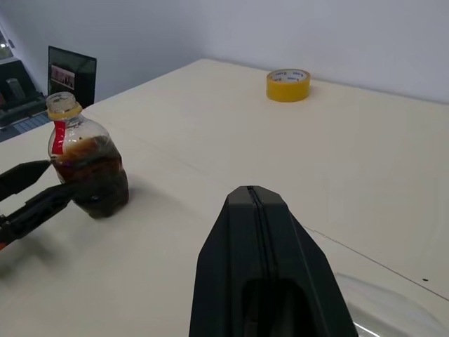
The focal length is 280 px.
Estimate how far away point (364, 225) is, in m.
0.299
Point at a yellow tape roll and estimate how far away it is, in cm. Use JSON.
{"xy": [287, 84], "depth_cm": 52.9}
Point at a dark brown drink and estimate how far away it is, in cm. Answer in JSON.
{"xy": [91, 161], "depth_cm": 30.0}
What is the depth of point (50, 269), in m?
0.292
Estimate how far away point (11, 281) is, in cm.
28.6
